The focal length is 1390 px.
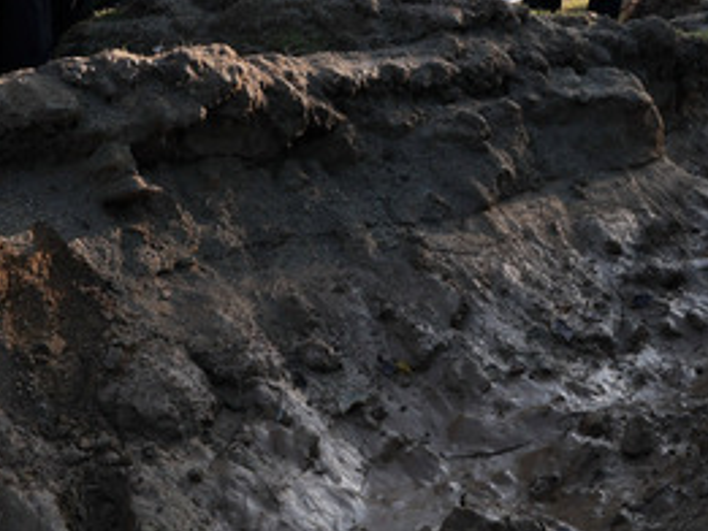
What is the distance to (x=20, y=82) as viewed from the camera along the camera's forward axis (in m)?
3.95

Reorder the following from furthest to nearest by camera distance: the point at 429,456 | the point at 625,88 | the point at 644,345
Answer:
the point at 625,88, the point at 644,345, the point at 429,456

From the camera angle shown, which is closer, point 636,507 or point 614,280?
point 636,507

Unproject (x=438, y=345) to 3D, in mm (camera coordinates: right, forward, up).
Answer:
(264, 4492, -250)

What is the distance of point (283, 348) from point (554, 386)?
0.98 metres

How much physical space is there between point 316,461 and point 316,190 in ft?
3.60

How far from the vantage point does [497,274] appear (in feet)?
16.0

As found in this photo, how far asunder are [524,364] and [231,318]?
3.55 ft

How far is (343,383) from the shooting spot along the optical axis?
4.21m

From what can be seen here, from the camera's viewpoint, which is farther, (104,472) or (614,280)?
(614,280)

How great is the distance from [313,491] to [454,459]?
553 millimetres

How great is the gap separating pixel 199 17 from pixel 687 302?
7.08ft

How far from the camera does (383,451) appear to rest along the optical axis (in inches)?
162

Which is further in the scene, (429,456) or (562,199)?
(562,199)

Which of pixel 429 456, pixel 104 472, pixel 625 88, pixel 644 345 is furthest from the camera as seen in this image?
pixel 625 88

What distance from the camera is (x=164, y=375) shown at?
3745 millimetres

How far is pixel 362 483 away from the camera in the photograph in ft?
13.0

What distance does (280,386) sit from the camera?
13.2ft

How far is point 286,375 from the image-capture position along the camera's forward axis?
4087 mm

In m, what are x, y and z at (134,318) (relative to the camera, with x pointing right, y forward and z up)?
(-0.61, 3.85, -0.15)

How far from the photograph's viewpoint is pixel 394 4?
18.6ft

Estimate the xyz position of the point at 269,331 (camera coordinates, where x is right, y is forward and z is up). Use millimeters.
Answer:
(-254, 4177, -196)

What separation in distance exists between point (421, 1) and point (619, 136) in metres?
1.02
